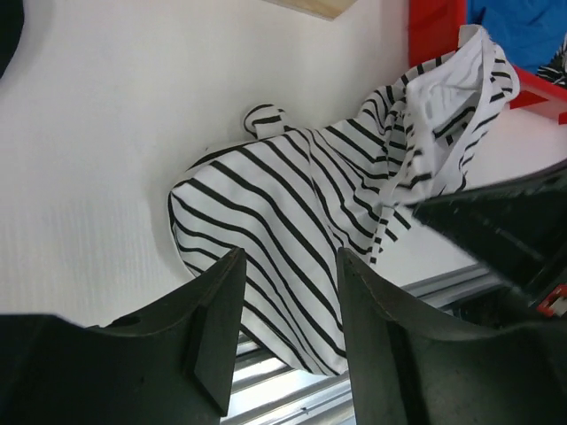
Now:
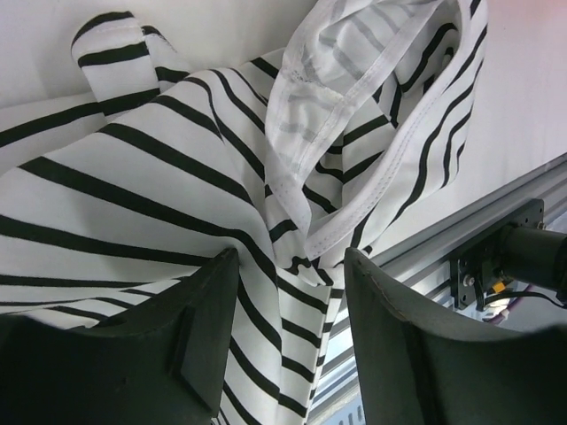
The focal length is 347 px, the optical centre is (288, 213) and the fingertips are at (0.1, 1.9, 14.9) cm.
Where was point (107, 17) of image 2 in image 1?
[263, 106]
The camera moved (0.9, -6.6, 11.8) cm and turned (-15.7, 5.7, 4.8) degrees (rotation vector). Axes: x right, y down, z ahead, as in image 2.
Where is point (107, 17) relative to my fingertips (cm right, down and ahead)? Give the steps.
Match in image 1: (263, 106)
Lens distortion: small
With the camera's turn undone = (263, 106) rotated by (15.7, -5.7, -4.8) degrees = (207, -9)
Parallax in x = 207 - 107 = 100 px
Pixels from centre = 207 - 288 = -81 px
Depth = (focal length · move right - pixels from centre · move ahead) / parallax = (347 · 0.9 - (-81) · 11.8) / 100 = (312.3 - (-955.8)) / 100 = 1268.1 / 100 = 12.7 cm
Right of the camera = (x - centre x) · depth / focal length = (107 - 288) · 12.7 / 347 = -6.6 cm
Down from the camera = (y - centre y) · depth / focal length = (17 - 213) · 12.7 / 347 = -7.2 cm
From the fingertips = (right, down, depth) - fingertips = (-6.6, -7.2, 12.7) - (0.1, 1.9, 14.9) = (-6.7, -9.1, -2.2) cm
Between the fingers? no
